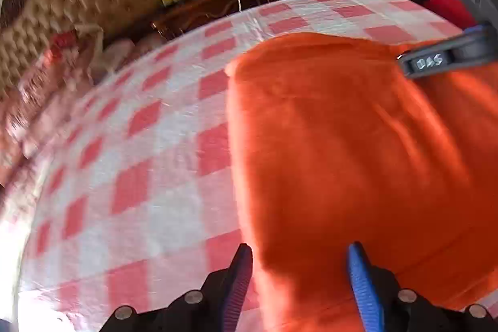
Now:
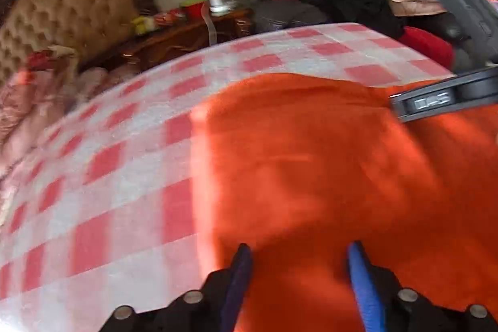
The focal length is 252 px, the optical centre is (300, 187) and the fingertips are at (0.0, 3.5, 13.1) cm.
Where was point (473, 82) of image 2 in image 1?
[465, 44]
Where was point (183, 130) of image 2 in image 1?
[216, 86]
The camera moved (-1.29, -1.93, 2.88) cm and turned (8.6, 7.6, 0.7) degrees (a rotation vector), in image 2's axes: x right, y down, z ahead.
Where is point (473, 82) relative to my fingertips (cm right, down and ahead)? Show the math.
In image 1: (465, 44)
Lens distortion: too large to triangulate
Depth ≈ 11.5 cm
Right of the camera ≈ 10.5 cm
Down from the camera ≈ -6.4 cm
Offset = (right, down, depth) - fingertips = (10.5, -6.4, 11.5) - (0.0, 3.5, 13.1) = (10.5, -9.9, -1.6) cm
Between the fingers? no
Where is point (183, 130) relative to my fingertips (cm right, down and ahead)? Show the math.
In image 1: (216, 86)
Lens distortion: too large to triangulate
Depth ≈ 26.3 cm
Right of the camera ≈ -13.5 cm
Down from the camera ≈ -6.7 cm
Offset = (right, down, depth) - fingertips = (-13.5, -6.7, 26.3) - (0.0, 3.5, 13.1) = (-13.5, -10.2, 13.2) cm
Between the fingers? no
